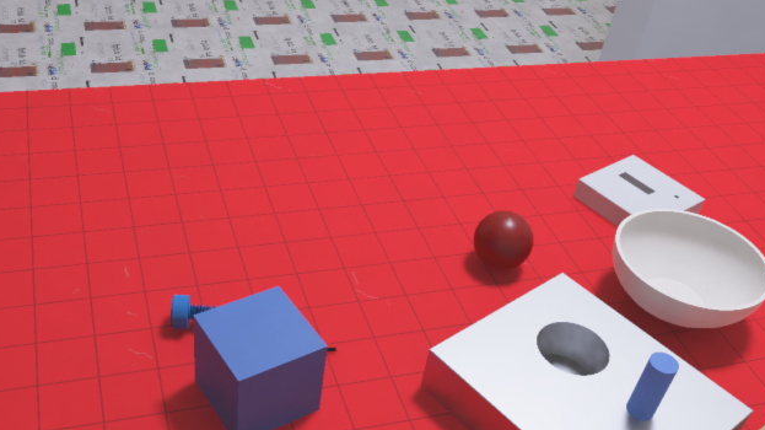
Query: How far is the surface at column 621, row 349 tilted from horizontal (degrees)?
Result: 0
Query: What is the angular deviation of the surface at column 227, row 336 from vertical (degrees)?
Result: 90
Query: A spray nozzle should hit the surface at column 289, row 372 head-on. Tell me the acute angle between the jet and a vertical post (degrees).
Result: 90
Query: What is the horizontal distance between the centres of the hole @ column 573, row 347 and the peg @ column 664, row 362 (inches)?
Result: 2.3
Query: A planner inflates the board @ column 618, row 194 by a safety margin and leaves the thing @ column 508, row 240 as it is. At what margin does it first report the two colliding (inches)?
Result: 4.0
